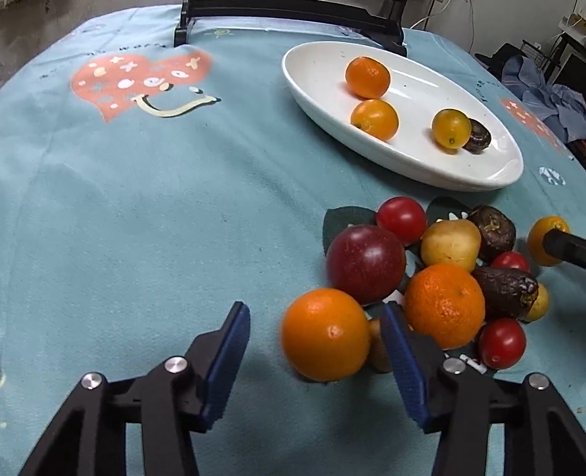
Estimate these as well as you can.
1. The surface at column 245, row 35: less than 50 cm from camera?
Yes
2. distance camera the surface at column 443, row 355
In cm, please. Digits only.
8.0
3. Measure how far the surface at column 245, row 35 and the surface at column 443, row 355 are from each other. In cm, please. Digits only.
43.1
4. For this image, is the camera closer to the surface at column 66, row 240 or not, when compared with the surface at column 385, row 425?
No
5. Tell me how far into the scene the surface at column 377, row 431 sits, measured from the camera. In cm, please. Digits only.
11.1
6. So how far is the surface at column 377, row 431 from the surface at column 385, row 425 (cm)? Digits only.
0.5
